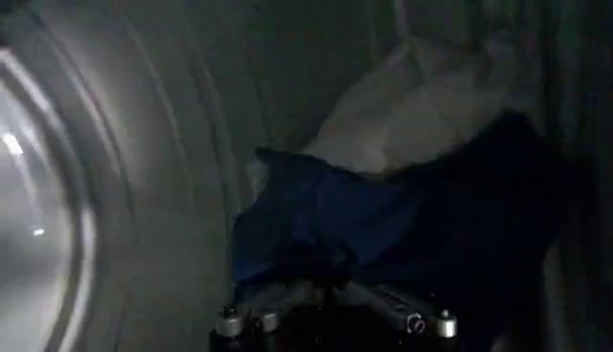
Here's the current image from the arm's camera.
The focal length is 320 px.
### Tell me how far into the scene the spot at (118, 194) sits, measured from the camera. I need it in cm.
Maybe 21.3 cm.

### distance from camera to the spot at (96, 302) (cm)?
It's roughly 21.6 cm from the lens.

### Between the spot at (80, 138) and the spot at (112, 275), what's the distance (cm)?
My estimate is 9.5 cm.

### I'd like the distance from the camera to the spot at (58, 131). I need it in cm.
It's about 20.2 cm away.

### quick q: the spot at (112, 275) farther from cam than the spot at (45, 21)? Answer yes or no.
Yes

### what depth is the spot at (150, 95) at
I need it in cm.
Close to 20.6 cm.

